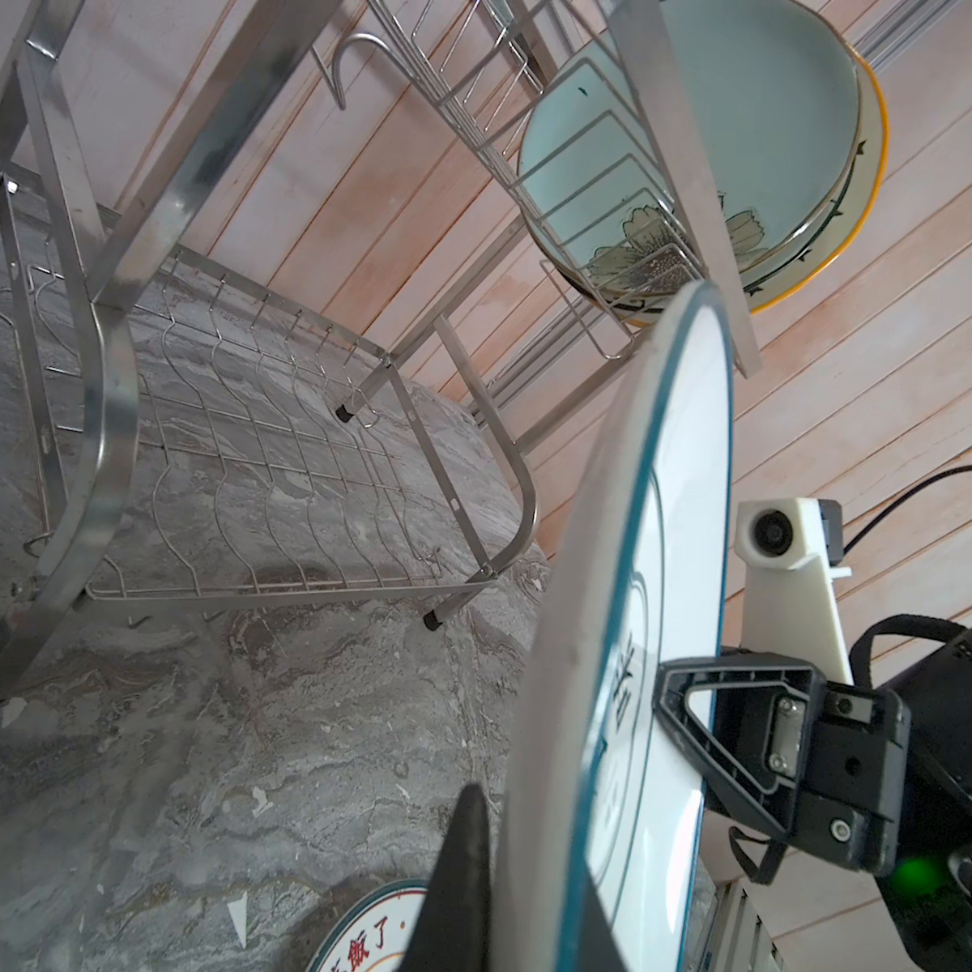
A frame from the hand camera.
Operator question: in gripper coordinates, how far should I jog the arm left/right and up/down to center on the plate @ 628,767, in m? Right: 0.038 m, then down: 0.073 m.
